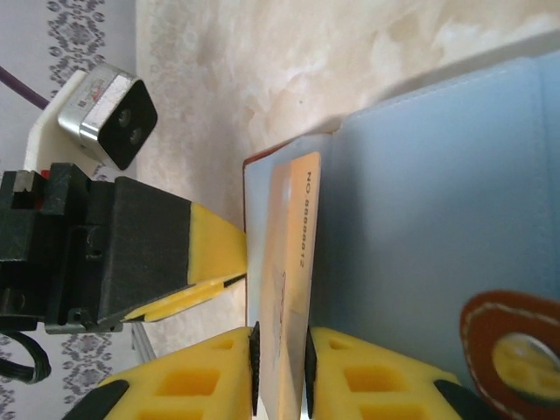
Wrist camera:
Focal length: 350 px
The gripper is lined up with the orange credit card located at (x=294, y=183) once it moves 0.003 m to the right and 0.040 m up.
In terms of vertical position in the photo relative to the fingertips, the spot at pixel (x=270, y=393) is further down.
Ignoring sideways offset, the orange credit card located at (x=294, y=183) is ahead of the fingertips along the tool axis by 0.018 m.
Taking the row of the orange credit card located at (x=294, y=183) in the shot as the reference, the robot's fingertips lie below it.
